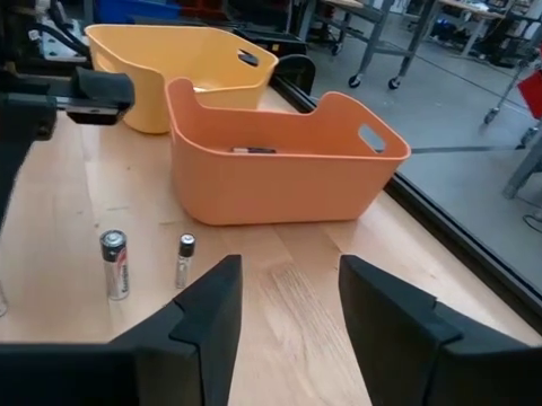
left or right: which way does the orange bin at <315, 182> go to reach the yellow bin at <155, 52>?
a: right b: left
=> b
Is the battery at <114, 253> located right or left of the gripper in the camera view?
a: right b: left
=> b
If the battery is the reference, is the yellow bin at <155, 52> closer to the camera or farther away?
a: closer b: farther
=> b
would the orange bin at <315, 182> travel farther from the camera or closer to it on its way to the yellow bin at <155, 52>?
a: closer b: farther
=> b
Which direction in the image, down or up, should the orange bin at <315, 182> be moved toward the yellow bin at <155, 52>?
a: up b: down
=> a
If the robot picked up the battery and carried it over to the yellow bin at <155, 52>, would it move up or down in the image?
a: down b: up
=> b
